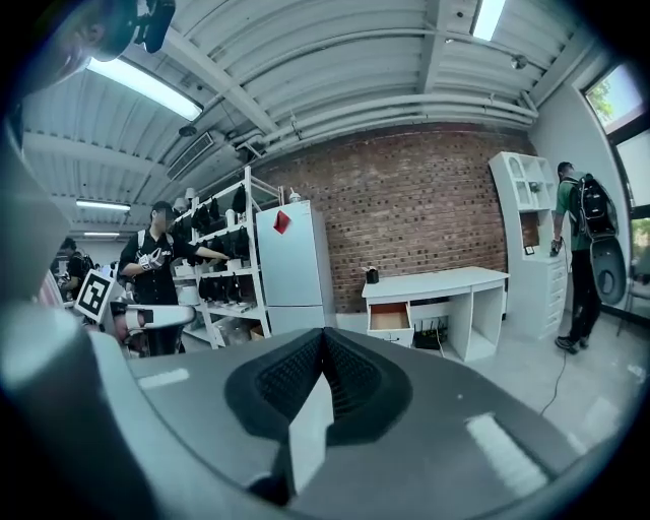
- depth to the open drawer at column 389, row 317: 1.137 m
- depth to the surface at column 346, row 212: 1.723 m
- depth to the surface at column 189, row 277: 1.620 m
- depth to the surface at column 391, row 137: 1.523 m
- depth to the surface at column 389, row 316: 1.146 m
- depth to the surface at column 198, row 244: 1.521 m
